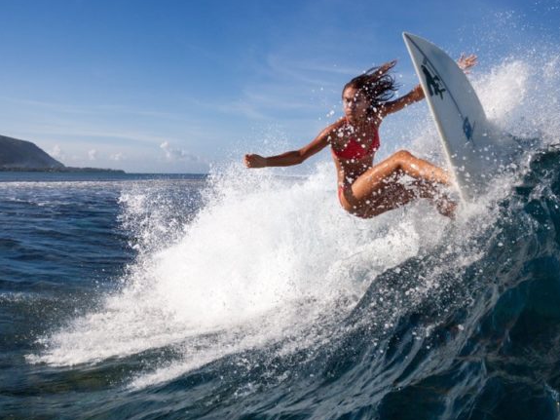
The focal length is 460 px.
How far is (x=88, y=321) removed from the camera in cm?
627

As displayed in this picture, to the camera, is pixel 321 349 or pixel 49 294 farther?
pixel 49 294

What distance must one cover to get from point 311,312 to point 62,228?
12.3 metres

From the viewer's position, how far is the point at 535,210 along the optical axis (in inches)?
169

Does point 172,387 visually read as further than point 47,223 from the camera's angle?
No

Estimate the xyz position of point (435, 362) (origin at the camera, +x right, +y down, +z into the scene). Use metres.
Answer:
(1.08, 1.06, 3.15)

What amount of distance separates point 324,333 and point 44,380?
2.64 meters

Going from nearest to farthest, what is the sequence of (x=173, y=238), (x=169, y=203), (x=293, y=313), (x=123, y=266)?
(x=293, y=313)
(x=123, y=266)
(x=173, y=238)
(x=169, y=203)

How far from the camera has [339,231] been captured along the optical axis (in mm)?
7707

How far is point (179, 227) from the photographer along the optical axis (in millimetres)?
15452

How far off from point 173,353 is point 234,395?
133 centimetres

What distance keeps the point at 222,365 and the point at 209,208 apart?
8.26 metres

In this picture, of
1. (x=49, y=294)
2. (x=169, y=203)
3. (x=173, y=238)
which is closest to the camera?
(x=49, y=294)

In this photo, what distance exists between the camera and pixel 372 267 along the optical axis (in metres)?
5.65

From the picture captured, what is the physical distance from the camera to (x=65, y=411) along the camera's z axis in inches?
148

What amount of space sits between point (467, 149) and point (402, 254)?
1.46 meters

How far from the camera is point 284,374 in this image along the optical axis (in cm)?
376

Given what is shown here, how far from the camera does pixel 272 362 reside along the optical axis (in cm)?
398

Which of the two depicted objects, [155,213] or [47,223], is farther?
[155,213]

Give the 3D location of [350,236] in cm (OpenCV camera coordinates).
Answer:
(114, 43, 739)

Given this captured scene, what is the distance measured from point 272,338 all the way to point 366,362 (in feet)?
3.88

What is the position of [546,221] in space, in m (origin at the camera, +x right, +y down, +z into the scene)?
(2.43, 0.11, 4.09)

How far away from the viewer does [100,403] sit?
12.5ft
